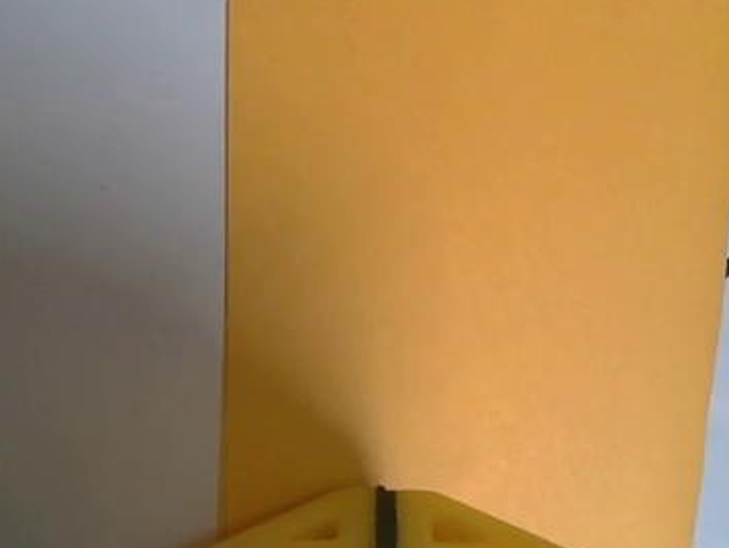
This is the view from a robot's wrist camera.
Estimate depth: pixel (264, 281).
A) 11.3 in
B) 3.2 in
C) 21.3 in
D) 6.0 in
B
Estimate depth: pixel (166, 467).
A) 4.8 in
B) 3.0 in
B
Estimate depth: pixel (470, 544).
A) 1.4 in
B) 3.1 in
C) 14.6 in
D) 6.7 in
B
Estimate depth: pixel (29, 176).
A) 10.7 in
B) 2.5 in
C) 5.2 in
B
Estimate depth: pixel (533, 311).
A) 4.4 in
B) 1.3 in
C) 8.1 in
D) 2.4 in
A
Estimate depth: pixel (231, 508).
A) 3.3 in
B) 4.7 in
A
